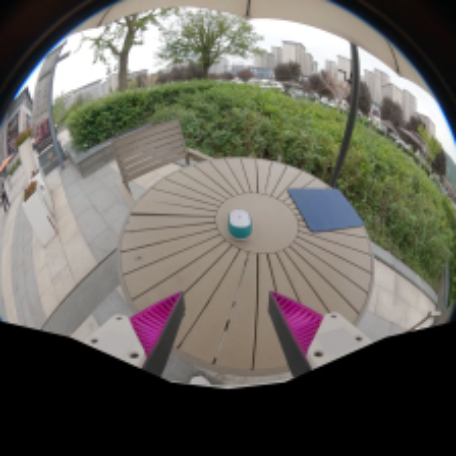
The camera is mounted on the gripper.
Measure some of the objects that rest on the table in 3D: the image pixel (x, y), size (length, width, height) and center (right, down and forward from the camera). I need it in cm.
1. teal and white cup: [239, 220]; [7.7, 5.7, 4.0]; [3.0, -0.7, 45.1] cm

